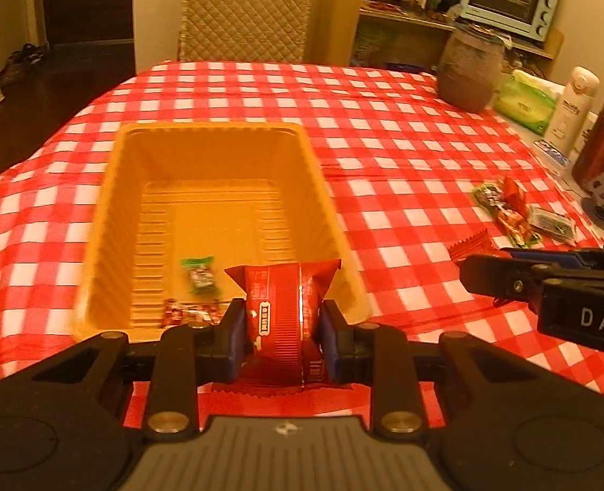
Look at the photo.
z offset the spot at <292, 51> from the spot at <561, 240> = 0.779 m
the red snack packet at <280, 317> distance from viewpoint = 0.142 m
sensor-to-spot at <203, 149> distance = 0.438 m
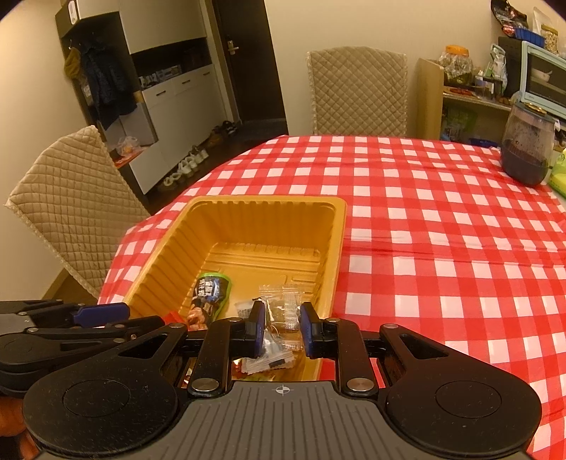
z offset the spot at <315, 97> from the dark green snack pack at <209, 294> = 0.732 m
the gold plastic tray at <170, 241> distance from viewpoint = 0.311 m
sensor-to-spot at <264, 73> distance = 2.582 m
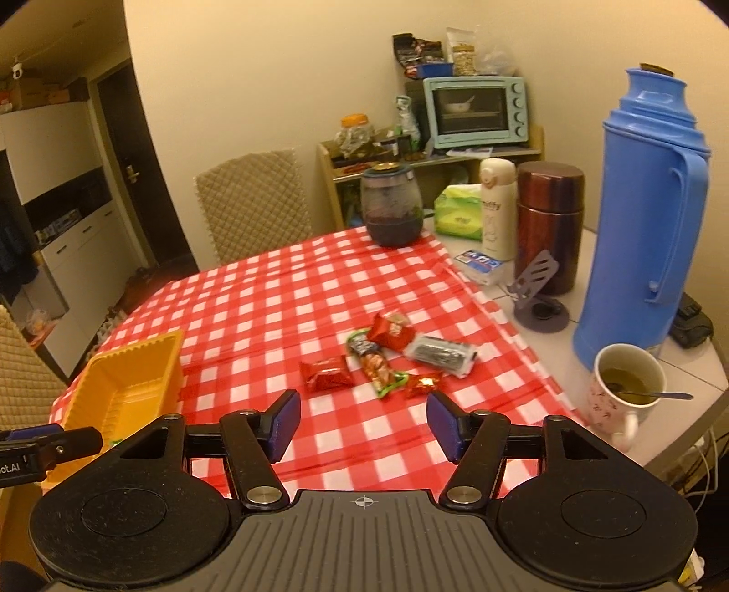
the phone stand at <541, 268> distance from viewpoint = 0.421 m
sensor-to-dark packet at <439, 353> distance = 0.415 m
